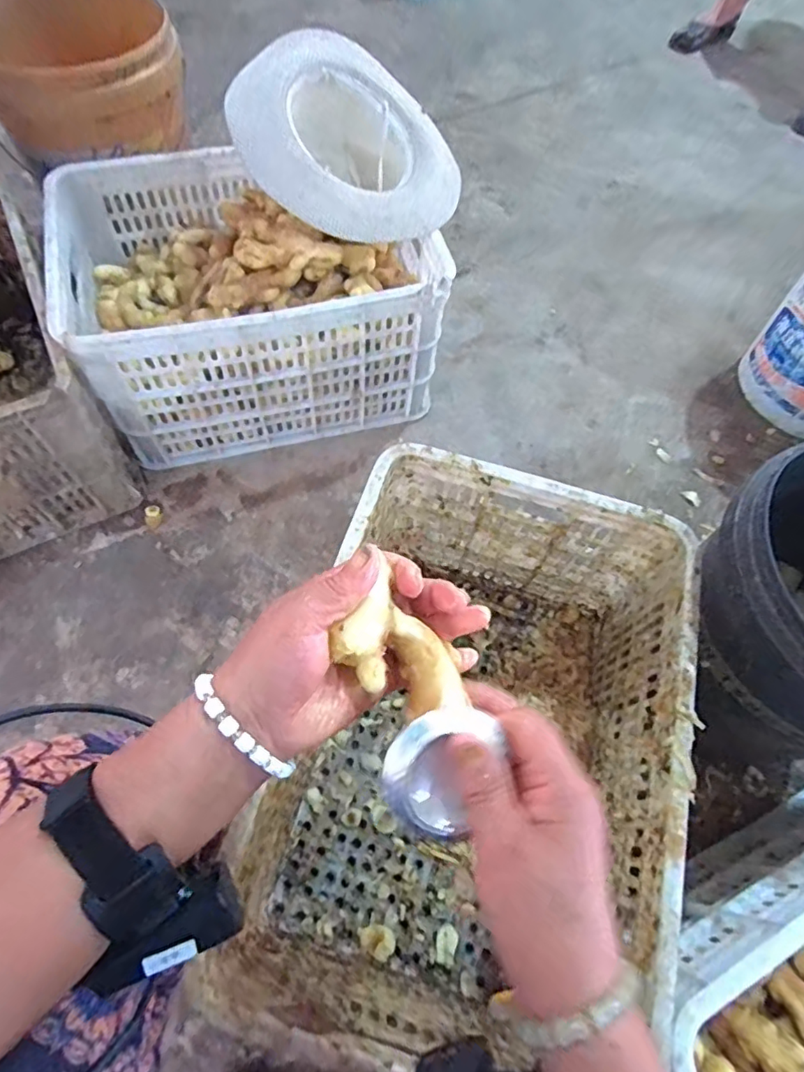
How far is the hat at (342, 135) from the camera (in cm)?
83.2
